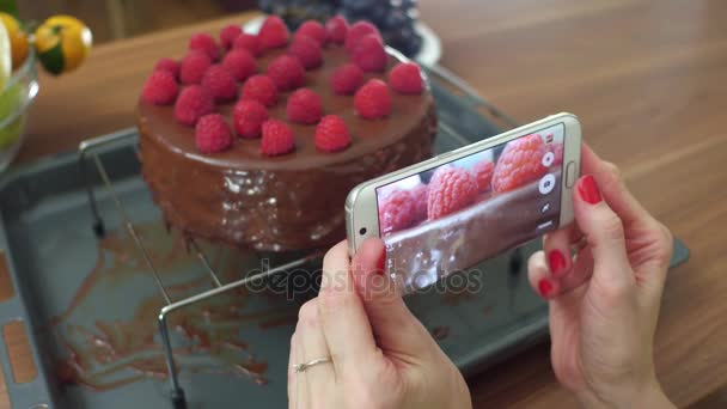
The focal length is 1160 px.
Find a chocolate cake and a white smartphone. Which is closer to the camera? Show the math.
Chocolate cake: pixel (283, 179), depth ≈ 71.4 cm
White smartphone: pixel (470, 202), depth ≈ 63.5 cm
Comparison: 63.5 < 71.4
Answer: white smartphone
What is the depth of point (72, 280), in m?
0.798
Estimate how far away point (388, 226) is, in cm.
61.1
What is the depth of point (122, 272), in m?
0.805
